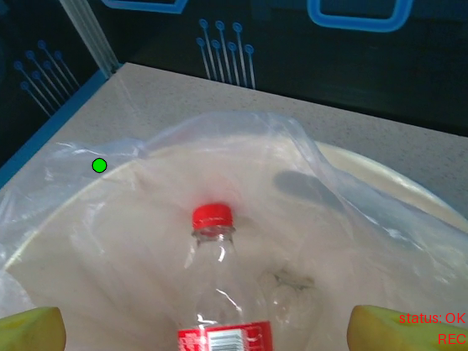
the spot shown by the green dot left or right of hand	Left
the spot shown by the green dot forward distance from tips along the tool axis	5 inches
